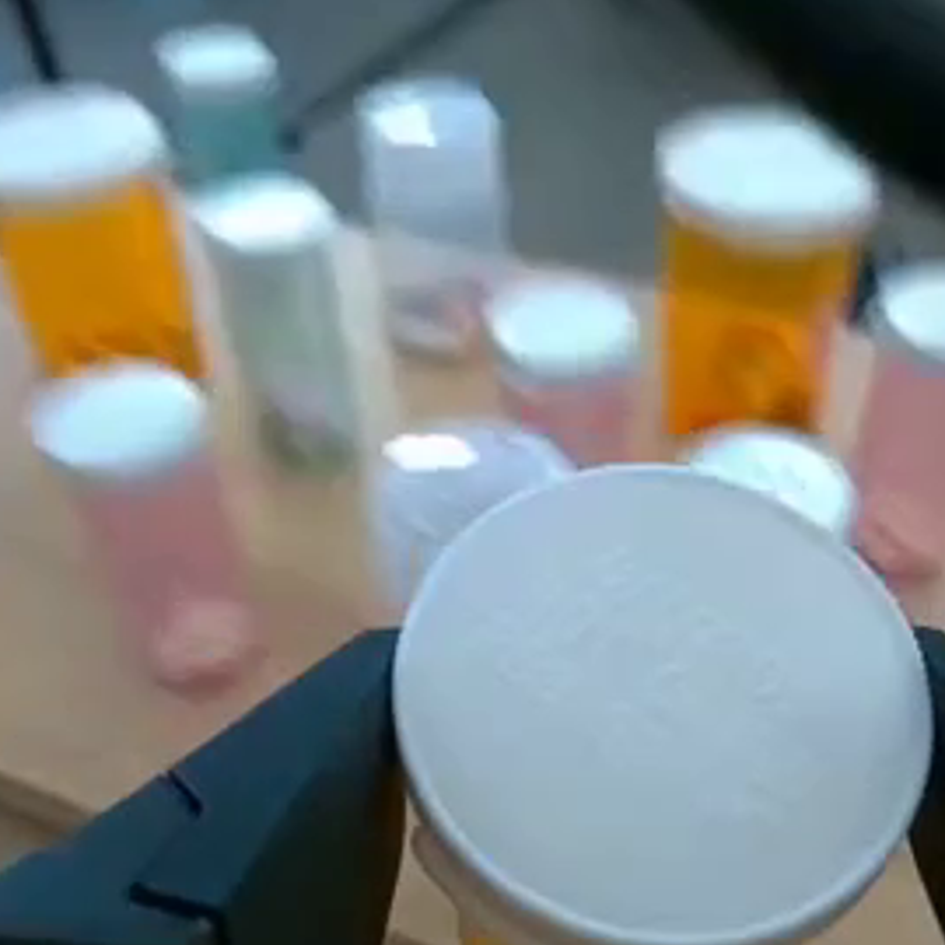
Does the orange bottle measure less than 6 centimetres from side to side? -> yes
